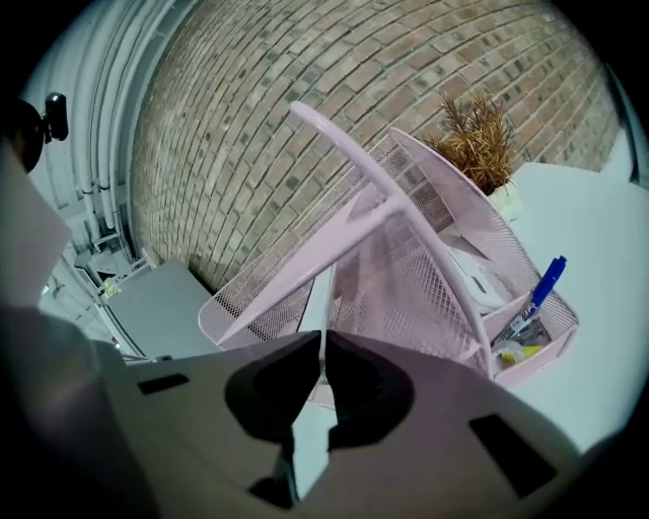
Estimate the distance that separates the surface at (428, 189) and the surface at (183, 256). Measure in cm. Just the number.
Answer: 130.9
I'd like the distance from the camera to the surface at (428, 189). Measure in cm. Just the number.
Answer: 34.0
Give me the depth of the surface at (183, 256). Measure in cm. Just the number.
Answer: 80.6
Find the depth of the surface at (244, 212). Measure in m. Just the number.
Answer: 0.528
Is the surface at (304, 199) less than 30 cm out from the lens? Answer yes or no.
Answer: No
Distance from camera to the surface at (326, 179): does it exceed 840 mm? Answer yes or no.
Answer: No
